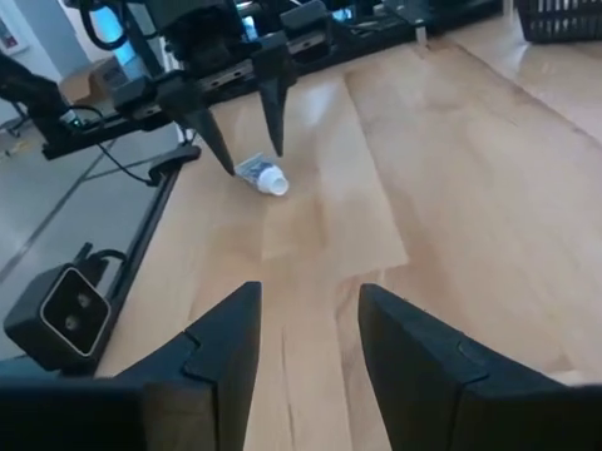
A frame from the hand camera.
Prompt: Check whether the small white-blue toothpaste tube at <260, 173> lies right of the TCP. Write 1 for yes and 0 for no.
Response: 0

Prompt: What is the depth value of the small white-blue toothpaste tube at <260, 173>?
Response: ~33.4 cm.

